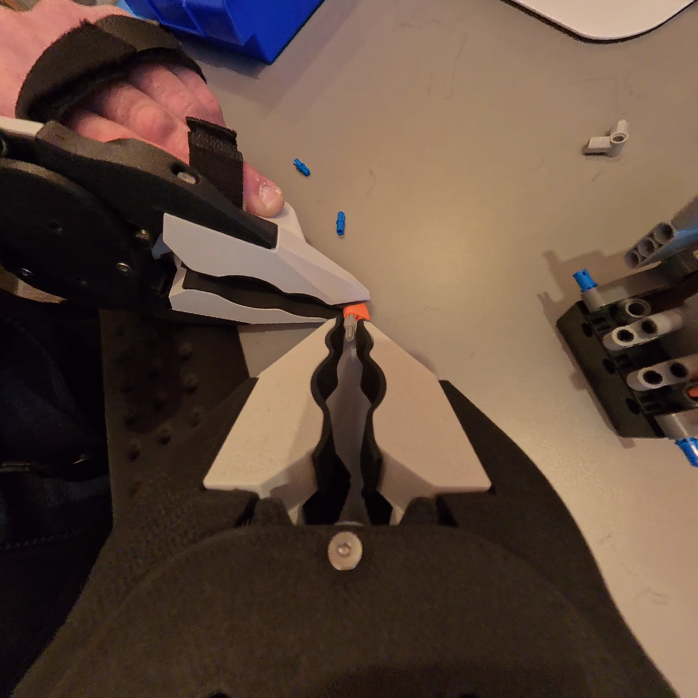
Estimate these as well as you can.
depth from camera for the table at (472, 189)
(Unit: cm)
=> 17.6 cm
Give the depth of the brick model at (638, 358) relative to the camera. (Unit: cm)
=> 11.0 cm
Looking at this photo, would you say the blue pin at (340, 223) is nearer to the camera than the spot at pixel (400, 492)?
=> no
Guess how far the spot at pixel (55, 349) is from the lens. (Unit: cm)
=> 21.5 cm
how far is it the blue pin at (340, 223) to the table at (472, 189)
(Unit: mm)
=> 83 mm
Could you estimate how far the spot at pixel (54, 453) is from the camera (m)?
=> 0.192 m
